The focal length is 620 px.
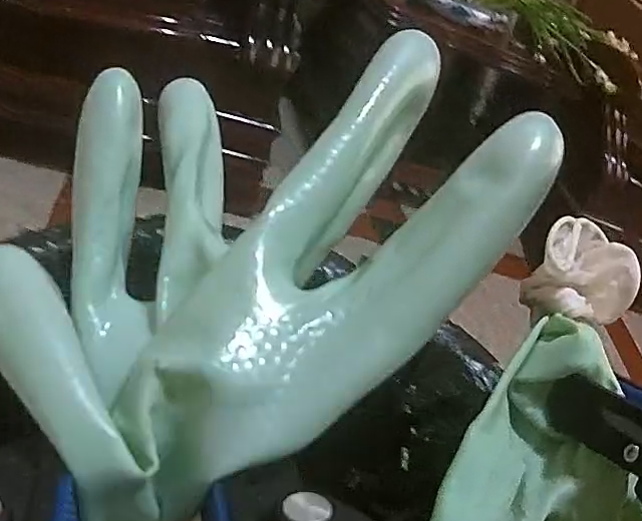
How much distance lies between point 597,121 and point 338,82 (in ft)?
2.325

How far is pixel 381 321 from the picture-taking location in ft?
0.317

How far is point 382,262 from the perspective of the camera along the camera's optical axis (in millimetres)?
101

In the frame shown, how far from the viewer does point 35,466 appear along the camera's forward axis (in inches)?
3.23

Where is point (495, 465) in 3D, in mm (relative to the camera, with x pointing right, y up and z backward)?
(54, -58, -170)

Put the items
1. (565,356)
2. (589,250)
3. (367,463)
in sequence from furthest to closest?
(367,463), (589,250), (565,356)

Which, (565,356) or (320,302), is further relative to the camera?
(565,356)

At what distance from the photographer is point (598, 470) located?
17.5cm

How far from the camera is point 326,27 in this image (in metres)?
1.788

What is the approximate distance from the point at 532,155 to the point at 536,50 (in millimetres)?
1637

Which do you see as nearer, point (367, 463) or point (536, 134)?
point (536, 134)

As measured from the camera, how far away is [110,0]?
1.169 metres

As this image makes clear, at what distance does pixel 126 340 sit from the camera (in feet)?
0.346

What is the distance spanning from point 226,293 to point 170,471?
0.029 metres

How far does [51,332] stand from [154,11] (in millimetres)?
1250

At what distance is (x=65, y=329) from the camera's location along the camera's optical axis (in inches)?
3.70

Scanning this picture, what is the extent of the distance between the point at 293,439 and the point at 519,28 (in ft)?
5.597

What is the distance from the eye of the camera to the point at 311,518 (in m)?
0.079

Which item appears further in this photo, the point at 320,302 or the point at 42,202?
the point at 42,202

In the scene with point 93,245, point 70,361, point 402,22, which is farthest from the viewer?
point 402,22

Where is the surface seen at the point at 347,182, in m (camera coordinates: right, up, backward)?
(0.005, 0.014, -0.114)

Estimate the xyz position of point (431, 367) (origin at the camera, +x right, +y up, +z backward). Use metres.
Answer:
(0.062, -0.057, -0.332)
